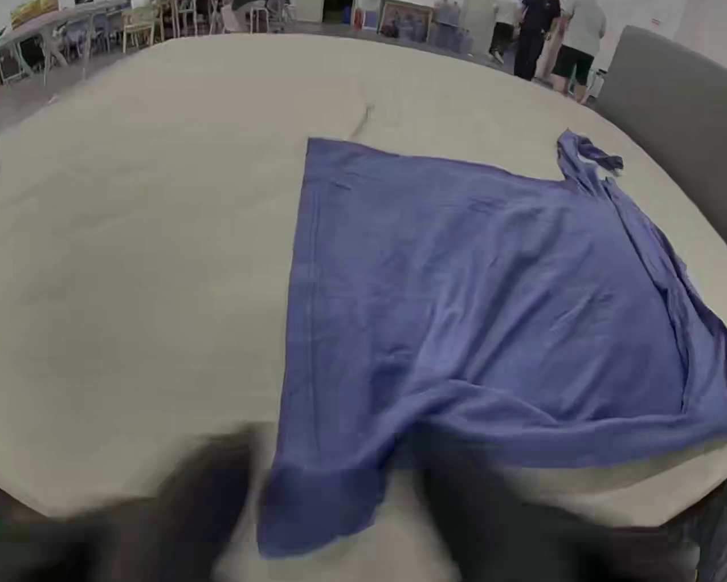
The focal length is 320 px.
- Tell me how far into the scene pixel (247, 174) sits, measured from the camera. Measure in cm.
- It's about 30.1 centimetres away.
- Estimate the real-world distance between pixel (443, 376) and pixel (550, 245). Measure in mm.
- I'd say 207 millimetres.
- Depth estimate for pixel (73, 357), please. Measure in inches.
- 6.1 inches or so.
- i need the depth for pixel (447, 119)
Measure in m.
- 0.493 metres, roughly.
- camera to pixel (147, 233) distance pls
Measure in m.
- Estimated at 0.232 metres.
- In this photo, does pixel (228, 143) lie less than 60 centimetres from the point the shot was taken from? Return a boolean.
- True
